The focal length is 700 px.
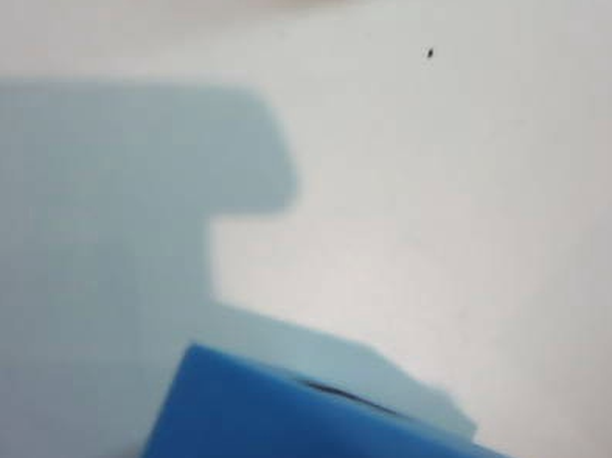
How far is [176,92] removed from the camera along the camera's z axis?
0.502 feet

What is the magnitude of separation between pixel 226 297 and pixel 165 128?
0.124ft

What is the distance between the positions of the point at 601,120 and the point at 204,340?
101 mm

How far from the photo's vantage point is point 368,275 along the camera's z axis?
6.01 inches

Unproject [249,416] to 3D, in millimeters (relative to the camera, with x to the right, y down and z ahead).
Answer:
(-8, 26, 96)

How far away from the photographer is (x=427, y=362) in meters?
0.152

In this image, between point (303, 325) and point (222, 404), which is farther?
point (303, 325)

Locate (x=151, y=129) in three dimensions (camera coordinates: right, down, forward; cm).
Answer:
(-3.2, -2.1, 15.2)

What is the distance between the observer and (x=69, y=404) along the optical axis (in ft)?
0.486

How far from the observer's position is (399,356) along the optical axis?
0.499ft

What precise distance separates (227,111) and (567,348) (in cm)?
9.2

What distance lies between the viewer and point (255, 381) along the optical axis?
0.097 metres

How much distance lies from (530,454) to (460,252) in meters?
0.048

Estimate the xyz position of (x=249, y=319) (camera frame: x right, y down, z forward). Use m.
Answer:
(-0.012, 0.019, 0.151)

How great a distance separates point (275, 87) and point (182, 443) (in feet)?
0.273

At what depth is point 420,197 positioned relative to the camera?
154 millimetres

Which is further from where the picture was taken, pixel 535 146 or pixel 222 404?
pixel 535 146

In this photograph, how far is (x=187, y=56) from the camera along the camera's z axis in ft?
0.503

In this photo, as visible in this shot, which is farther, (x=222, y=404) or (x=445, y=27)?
(x=445, y=27)

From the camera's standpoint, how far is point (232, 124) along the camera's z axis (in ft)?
0.502

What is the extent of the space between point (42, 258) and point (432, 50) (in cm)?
9.4
